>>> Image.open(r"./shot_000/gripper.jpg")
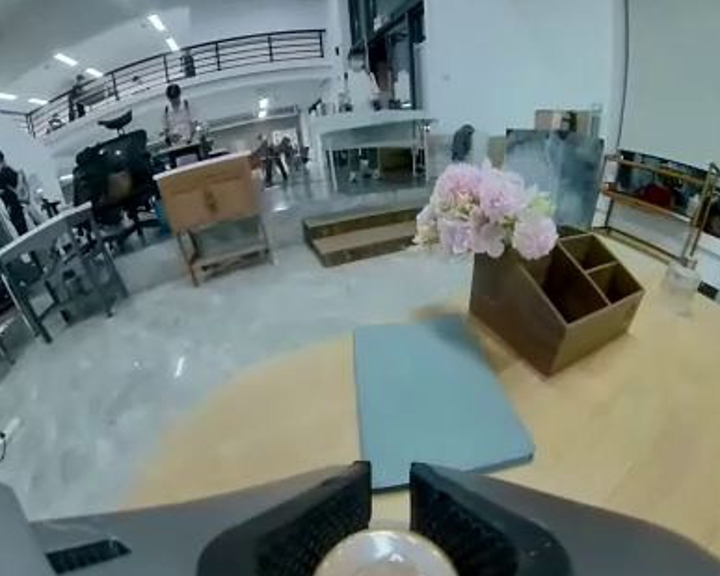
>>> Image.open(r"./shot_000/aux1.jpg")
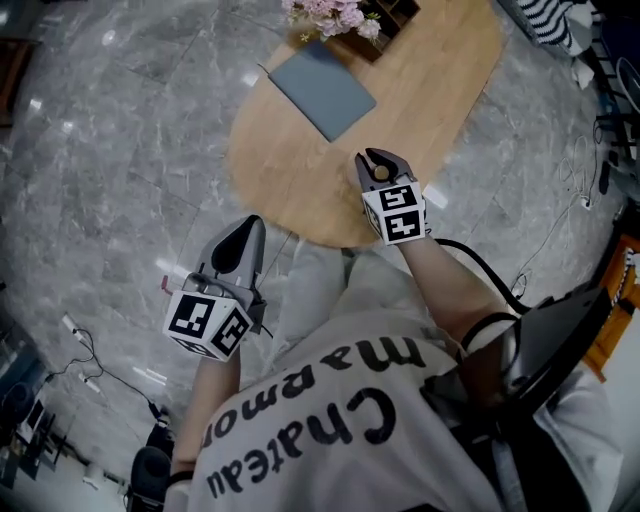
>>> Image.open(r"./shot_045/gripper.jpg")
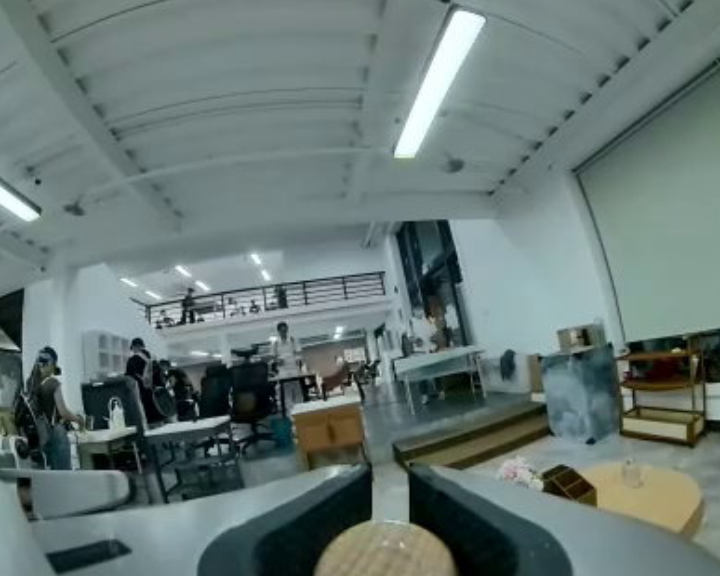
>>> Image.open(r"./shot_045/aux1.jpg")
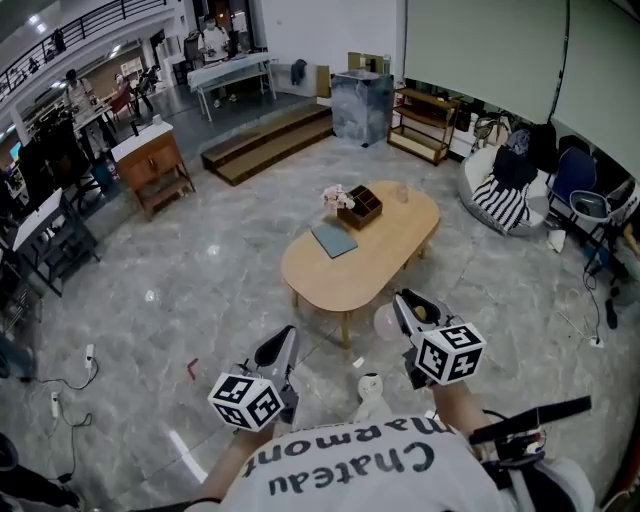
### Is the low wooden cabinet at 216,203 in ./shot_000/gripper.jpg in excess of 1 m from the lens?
Yes.

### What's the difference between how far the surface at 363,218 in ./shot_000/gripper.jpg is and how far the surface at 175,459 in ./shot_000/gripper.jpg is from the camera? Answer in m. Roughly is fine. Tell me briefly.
by 1.9 m

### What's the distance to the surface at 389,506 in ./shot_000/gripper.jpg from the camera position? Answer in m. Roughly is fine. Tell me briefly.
0.2 m or so.

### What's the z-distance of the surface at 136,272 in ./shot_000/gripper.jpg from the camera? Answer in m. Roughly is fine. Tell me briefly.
Estimated at 2.0 m.

